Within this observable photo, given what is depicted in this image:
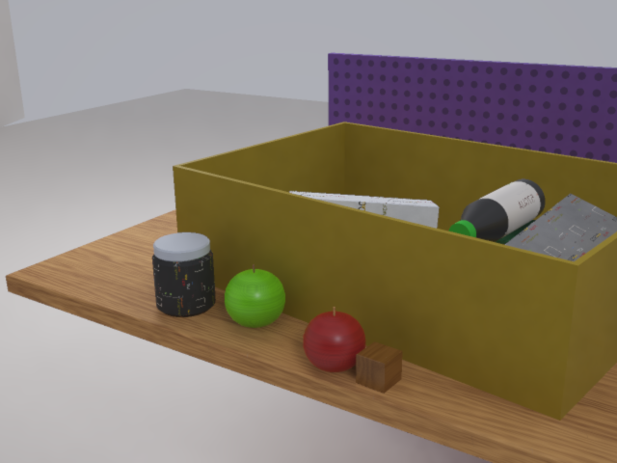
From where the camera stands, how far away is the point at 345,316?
0.846 meters

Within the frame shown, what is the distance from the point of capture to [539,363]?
76.2 cm

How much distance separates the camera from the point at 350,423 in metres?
1.883

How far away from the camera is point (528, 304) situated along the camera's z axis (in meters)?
0.752

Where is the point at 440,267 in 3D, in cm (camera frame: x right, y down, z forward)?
(14.3, 3.9, 81.2)

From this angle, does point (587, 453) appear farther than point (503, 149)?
No

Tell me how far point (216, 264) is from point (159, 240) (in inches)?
4.17

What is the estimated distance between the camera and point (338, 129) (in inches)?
52.91

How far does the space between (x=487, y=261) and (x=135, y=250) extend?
2.170 ft

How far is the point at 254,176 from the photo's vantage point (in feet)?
3.954

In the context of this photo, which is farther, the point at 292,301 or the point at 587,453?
the point at 292,301

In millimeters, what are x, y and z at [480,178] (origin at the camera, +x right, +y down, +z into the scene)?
(275, -84, 1199)

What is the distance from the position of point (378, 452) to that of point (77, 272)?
936 millimetres

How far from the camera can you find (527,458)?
2.368ft

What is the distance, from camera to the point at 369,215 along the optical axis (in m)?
0.858

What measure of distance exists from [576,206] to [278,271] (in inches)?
15.48

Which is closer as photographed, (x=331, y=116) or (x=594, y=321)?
(x=594, y=321)
